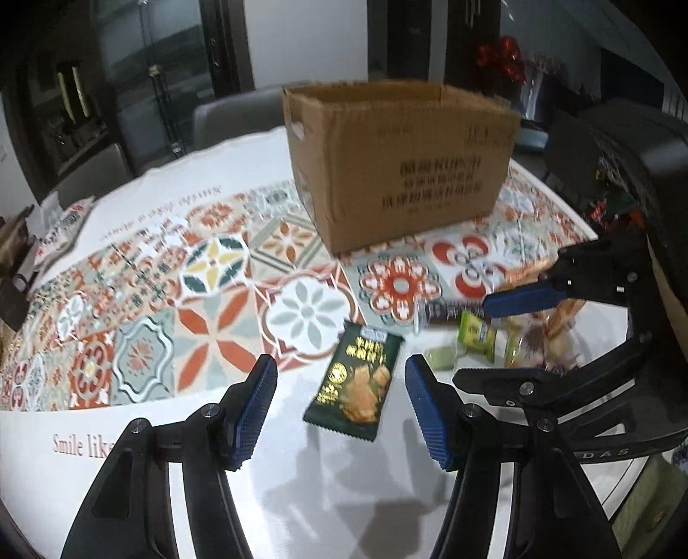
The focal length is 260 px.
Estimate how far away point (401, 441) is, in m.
0.17
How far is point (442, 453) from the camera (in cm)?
6.7
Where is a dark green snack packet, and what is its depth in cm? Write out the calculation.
Pixel: (354, 383)
Edge pixels: (325, 371), (388, 390)
Size in the image = sqrt((388 - 325)^2 + (390 - 371)^2) = 66 px
True size ≈ 4.8 cm
Depth = focal length * true size / size in the image = 260 * 4.8 / 66 = 18.9 cm
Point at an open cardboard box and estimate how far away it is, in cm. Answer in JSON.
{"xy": [400, 164], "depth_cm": 20.2}
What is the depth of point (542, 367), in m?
0.17
